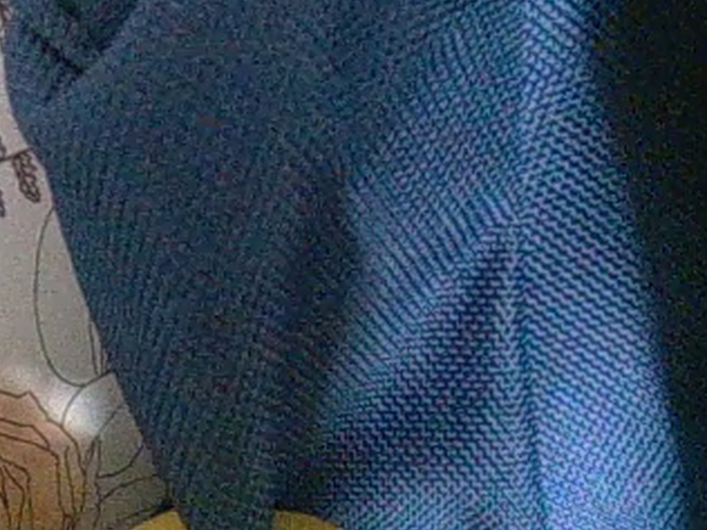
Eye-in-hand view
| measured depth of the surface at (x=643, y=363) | 0.11 m |
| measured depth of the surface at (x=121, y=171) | 0.08 m |
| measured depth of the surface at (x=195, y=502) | 0.08 m |
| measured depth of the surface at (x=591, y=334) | 0.11 m |
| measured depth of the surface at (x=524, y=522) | 0.11 m |
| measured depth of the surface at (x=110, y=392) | 0.12 m |
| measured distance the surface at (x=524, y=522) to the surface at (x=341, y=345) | 0.04 m |
